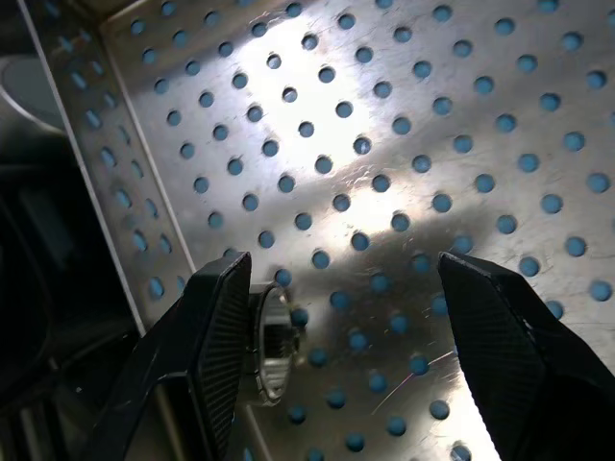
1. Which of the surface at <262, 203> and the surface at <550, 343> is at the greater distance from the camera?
The surface at <262, 203>
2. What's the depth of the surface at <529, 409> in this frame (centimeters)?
6.3cm
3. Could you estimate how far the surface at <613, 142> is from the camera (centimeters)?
11.7cm
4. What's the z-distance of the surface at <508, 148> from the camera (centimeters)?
12.3cm
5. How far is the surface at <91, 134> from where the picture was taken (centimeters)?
13.1cm
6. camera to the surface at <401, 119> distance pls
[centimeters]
13.1cm
